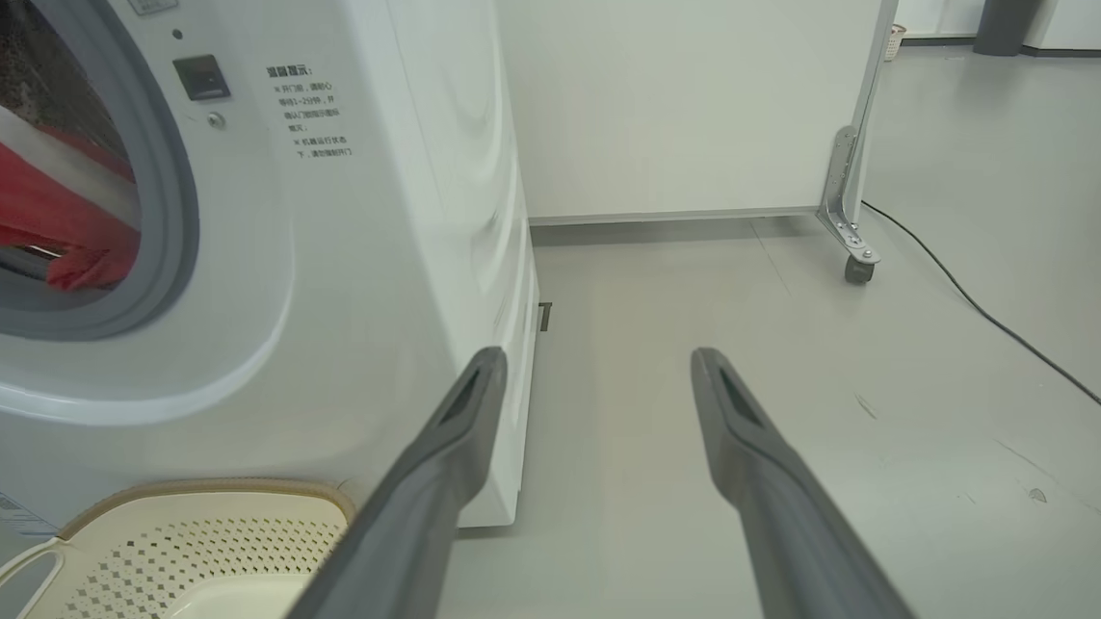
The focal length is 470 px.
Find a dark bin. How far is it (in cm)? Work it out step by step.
Position in the image: (1008, 14)
Endpoints: (981, 16), (1030, 26)
Apparent span = √((1030 − 981)² + (26 − 16)²) = 50 px
True span ≈ 26.0 cm
Depth = focal length × true span / apparent span = 470 × 26.0 / 50 = 244.4 cm
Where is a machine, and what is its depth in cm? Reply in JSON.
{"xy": [398, 184], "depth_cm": 26.2}
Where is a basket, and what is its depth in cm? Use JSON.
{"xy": [184, 560], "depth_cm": 46.3}
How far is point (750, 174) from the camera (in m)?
0.876
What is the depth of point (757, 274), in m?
0.897
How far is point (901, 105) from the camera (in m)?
1.725
